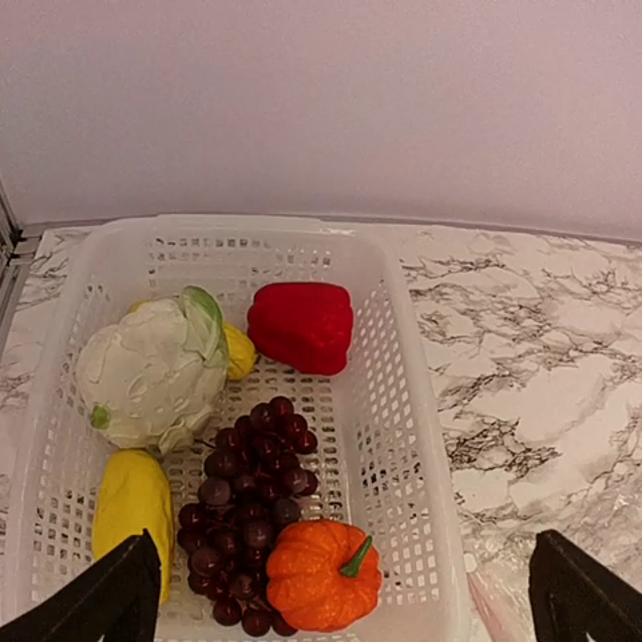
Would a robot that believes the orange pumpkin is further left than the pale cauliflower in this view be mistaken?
Yes.

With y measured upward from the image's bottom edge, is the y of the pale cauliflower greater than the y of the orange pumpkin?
Yes.

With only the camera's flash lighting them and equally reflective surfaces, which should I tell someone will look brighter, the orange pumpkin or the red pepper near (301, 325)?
The orange pumpkin.

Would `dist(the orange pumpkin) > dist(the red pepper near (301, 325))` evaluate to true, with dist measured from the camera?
No.

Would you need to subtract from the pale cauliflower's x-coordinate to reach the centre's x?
No.

